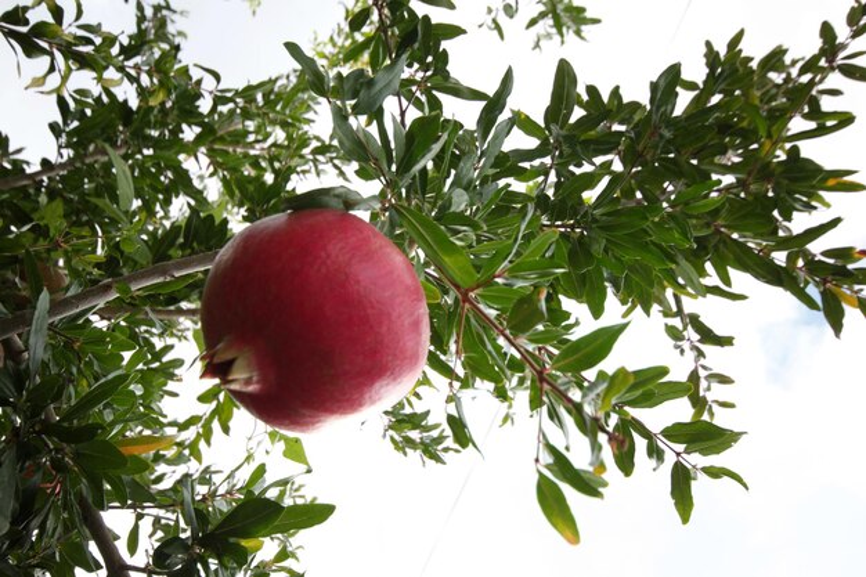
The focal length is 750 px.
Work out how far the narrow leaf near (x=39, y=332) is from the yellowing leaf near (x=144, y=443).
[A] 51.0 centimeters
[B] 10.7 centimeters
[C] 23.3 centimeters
B

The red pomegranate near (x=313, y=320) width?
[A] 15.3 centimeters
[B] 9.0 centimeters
B

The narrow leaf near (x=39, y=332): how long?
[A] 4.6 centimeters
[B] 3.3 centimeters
A

